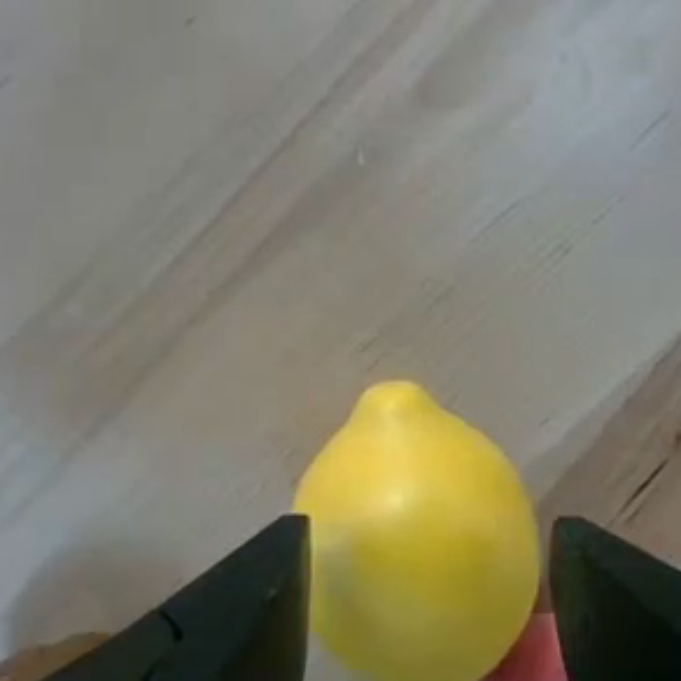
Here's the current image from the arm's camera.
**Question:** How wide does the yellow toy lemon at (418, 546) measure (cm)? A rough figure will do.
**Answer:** Roughly 5 cm.

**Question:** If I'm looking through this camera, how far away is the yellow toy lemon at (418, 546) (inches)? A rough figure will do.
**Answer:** Roughly 5 in.

